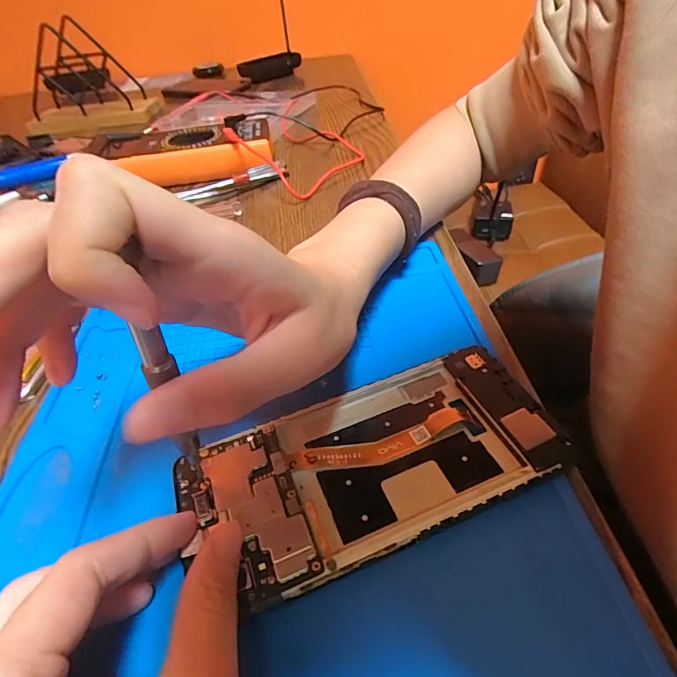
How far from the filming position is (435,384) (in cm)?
20.2

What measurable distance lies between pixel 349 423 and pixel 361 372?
0.097 feet

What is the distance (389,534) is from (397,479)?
2.3 cm

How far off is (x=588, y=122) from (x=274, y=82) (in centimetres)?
62.6

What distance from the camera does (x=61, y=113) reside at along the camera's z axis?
2.036 feet

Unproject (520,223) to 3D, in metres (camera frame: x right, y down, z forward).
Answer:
(0.374, -0.236, 0.891)

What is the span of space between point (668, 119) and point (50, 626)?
306 mm

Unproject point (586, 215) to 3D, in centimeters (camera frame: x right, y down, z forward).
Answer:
(50.4, -25.0, 88.0)

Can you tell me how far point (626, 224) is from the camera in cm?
24.0

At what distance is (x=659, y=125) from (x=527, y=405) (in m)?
0.16

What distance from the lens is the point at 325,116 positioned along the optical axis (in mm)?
603

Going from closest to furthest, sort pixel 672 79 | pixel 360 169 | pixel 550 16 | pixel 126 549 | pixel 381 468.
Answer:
1. pixel 126 549
2. pixel 381 468
3. pixel 672 79
4. pixel 550 16
5. pixel 360 169

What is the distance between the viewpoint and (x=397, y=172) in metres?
0.29

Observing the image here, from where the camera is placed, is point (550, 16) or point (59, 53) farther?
point (59, 53)

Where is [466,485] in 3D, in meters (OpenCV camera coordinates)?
(0.048, 0.056, 0.164)

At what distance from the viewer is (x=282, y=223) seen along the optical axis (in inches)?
13.65

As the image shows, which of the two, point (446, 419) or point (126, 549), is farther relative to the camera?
point (446, 419)

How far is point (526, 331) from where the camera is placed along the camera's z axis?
0.56 metres

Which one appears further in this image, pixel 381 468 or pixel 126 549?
pixel 381 468

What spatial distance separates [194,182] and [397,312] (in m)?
0.28

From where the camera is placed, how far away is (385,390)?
0.20 meters

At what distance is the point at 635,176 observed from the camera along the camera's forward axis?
0.23 m

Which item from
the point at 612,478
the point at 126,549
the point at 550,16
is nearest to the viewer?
the point at 126,549
